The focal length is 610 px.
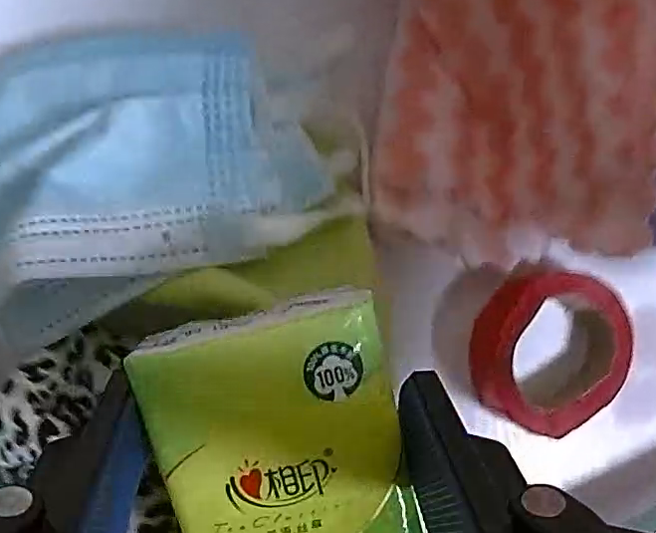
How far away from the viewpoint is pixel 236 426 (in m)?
0.104

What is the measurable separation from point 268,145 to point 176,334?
5.0 cm

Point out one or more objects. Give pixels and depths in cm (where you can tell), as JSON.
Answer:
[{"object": "red tape roll", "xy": [549, 353], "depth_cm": 19.5}, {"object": "blue face mask", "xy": [123, 163], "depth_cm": 12.6}, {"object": "pink-and-white striped cloth", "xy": [530, 44], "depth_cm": 15.3}, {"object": "green tissue pack", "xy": [281, 442], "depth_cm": 10.4}, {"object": "leopard-print cloth", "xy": [64, 412]}]

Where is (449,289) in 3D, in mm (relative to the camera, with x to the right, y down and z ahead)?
(37, 7, 185)

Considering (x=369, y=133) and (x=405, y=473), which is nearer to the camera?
(x=405, y=473)

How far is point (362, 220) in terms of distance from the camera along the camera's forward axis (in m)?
0.157

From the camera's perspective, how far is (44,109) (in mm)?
130

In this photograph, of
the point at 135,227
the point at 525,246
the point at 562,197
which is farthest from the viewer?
the point at 525,246

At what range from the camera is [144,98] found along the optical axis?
0.425 feet

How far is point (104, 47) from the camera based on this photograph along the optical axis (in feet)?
0.447

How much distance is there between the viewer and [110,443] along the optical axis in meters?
0.090

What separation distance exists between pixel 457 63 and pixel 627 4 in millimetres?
52

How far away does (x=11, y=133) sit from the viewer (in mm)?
128

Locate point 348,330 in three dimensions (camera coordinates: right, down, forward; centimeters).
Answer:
(0.4, 1.1, 10.6)

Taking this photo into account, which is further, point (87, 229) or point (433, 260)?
point (433, 260)

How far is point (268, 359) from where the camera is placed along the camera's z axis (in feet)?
0.341

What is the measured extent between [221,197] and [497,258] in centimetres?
8.3

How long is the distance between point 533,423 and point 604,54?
108 millimetres
